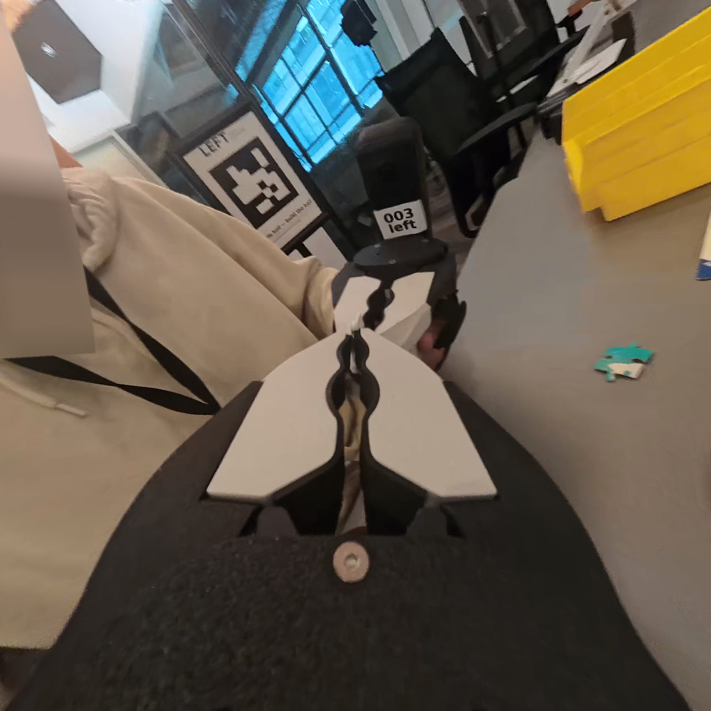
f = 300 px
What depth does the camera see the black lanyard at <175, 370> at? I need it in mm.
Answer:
It's about 280 millimeters away.
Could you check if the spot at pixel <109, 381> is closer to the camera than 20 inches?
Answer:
Yep
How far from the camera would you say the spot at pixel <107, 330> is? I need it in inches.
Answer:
About 10.4 inches from the camera.
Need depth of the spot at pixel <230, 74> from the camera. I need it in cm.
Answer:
The camera is 130.1 centimeters from the spot at pixel <230, 74>.
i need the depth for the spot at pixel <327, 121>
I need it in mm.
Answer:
It's about 4332 millimeters away.
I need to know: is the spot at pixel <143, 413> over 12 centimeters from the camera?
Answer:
Yep
